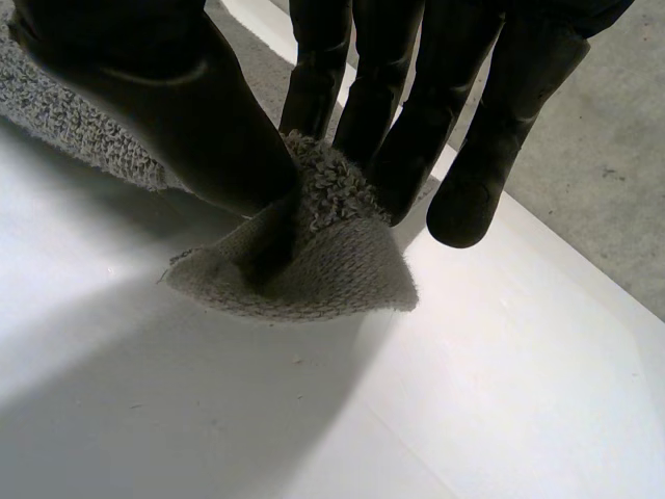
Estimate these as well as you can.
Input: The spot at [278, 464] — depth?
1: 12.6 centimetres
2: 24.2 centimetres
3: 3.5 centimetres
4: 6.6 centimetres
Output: 1
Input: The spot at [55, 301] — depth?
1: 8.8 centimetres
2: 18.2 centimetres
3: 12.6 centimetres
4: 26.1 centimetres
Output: 3
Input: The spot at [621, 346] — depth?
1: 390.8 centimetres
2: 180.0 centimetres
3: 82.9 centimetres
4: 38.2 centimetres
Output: 4
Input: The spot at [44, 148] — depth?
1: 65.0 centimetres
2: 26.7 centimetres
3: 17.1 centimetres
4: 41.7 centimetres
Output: 3
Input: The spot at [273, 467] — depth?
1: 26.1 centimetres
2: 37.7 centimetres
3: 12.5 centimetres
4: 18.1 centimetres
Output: 3
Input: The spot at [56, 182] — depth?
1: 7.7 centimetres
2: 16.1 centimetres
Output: 2
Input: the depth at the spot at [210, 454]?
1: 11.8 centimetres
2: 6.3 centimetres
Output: 1
